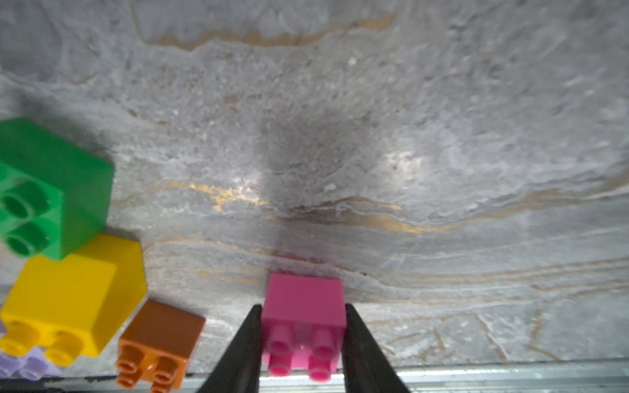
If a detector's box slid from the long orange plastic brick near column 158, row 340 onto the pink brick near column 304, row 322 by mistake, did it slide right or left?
right
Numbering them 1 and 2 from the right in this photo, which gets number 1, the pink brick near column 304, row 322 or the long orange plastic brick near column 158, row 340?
the pink brick
